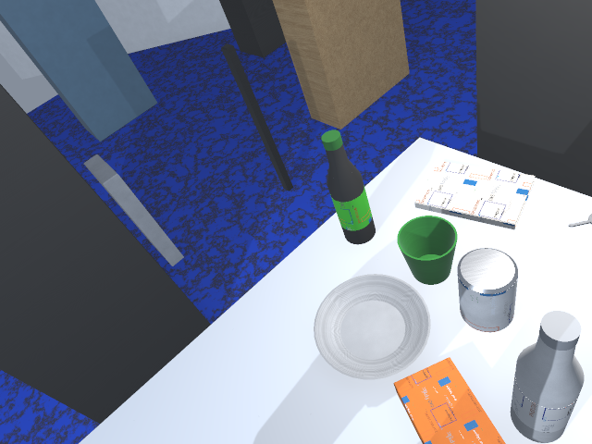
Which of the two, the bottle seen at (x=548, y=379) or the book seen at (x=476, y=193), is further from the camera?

The book

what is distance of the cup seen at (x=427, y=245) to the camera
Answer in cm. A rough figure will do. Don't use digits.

Seventy-three centimetres

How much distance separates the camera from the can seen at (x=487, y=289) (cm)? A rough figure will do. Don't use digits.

Fifty-five centimetres

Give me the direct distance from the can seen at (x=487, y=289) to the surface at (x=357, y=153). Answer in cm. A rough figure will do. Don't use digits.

One hundred seventy-two centimetres

